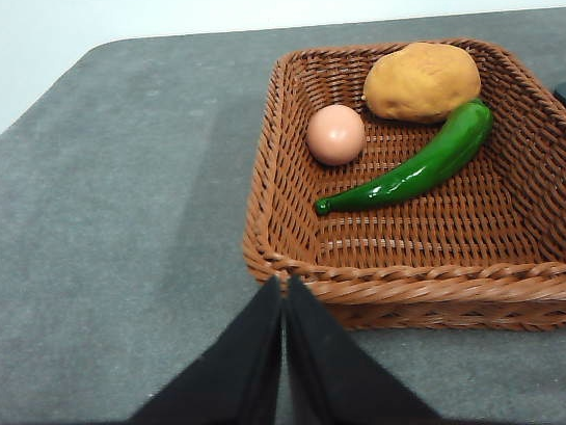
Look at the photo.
Of the two, the wicker basket and the orange-yellow fruit at [423, 79], the farther is the orange-yellow fruit.
Lengthwise, the orange-yellow fruit at [423, 79] comes in at around 0.091 meters.
The green pepper at [411, 173] and the small pale pink fruit at [335, 132] sit about 0.061 meters from each other.
The orange-yellow fruit at [423, 79] is roughly 0.064 meters across.
The physical width of the small pale pink fruit at [335, 132] comes out to 0.043 meters.
